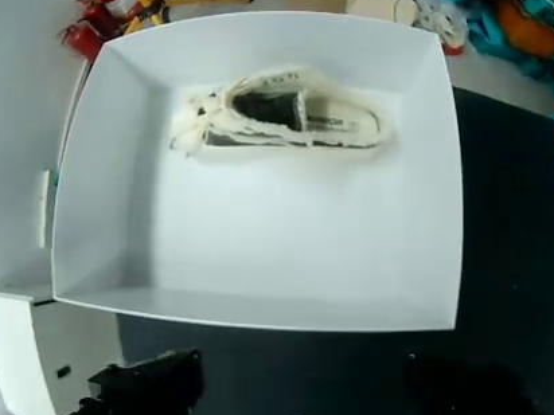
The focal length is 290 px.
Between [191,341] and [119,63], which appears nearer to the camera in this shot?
[119,63]

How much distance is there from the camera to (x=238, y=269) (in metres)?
0.337

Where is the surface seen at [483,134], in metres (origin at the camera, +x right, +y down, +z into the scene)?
(0.312, -0.129, 0.349)

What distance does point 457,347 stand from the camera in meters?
0.302

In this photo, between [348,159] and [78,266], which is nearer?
[78,266]

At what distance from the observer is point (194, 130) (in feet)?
1.058

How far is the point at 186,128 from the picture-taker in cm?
32.7

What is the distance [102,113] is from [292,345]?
36.3 centimetres

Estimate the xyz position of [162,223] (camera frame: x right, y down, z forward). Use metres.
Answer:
(-0.150, 0.017, 0.350)

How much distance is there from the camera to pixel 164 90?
0.363 meters

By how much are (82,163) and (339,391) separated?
415mm

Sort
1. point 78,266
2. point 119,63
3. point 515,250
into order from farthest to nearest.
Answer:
point 515,250
point 119,63
point 78,266

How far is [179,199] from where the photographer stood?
355mm

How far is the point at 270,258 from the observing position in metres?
0.337

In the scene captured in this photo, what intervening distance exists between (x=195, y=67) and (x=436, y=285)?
1.195 feet

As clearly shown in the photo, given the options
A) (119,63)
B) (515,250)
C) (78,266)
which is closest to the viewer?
(78,266)

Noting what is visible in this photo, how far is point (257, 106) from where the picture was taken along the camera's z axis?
32.7cm

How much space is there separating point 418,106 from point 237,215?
0.255m

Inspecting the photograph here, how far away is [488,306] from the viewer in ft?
1.006

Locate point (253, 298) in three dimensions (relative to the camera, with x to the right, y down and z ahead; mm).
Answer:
(-28, 103, 312)

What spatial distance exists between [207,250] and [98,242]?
13.7 cm

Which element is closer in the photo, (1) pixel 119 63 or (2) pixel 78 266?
(2) pixel 78 266

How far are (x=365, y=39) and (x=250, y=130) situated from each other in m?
0.158
